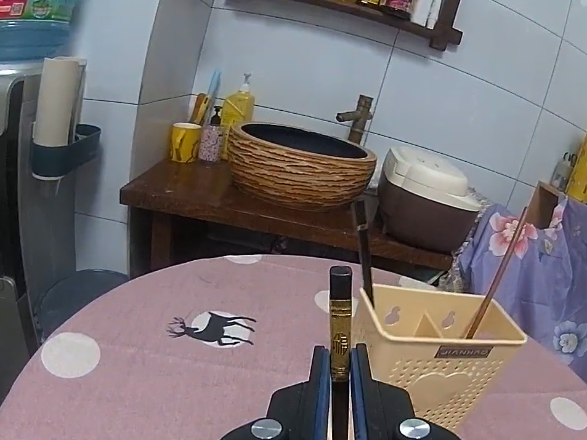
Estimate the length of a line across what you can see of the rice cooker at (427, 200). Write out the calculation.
Actual size ≈ 23.7 cm
Endpoints: (379, 186), (477, 216)
Size in pixels = √((477 − 379)² + (216 − 186)²) = 102 px
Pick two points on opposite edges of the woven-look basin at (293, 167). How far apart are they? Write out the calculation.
Actual size ≈ 33.9 cm
Endpoints: (228, 151), (366, 185)
Size in pixels = √((366 − 228)² + (185 − 151)²) = 142 px
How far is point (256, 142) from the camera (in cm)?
78.2
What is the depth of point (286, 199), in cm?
83.8
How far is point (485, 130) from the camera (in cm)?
120.7
